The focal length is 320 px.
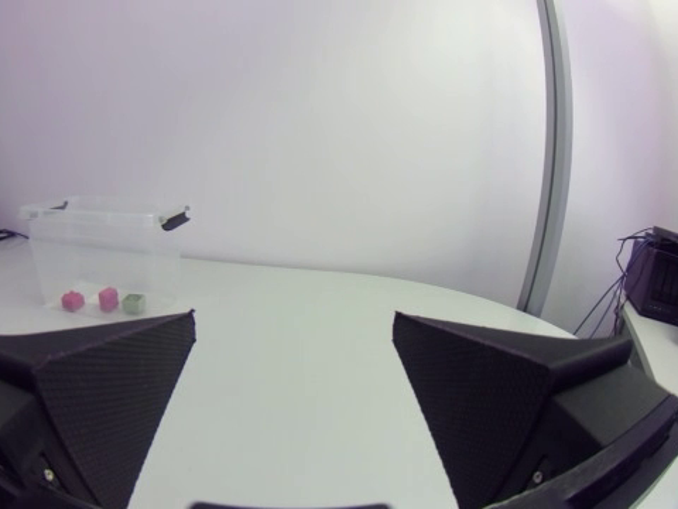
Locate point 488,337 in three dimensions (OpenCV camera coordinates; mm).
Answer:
(34, 19, 66)

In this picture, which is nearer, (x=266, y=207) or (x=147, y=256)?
(x=147, y=256)

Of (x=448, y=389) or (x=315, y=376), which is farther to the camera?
(x=315, y=376)

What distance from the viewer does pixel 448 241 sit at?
2.732 feet

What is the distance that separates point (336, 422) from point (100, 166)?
84.3 centimetres

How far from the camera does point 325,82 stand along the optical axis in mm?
679

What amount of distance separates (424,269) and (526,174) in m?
0.41

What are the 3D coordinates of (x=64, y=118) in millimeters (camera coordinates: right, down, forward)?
(-777, -390, 606)

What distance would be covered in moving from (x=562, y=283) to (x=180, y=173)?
4.173 ft

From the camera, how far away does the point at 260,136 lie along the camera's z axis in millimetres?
704

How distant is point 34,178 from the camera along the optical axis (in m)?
0.64

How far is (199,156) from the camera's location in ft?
2.30

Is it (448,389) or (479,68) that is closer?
(448,389)

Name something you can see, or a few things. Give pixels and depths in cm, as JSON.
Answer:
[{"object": "container", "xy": [100, 253], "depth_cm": 37.0}]

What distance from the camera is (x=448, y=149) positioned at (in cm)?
75.8

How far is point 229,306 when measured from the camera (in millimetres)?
543

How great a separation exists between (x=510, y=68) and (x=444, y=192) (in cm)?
43.1

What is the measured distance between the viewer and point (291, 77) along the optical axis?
2.185ft
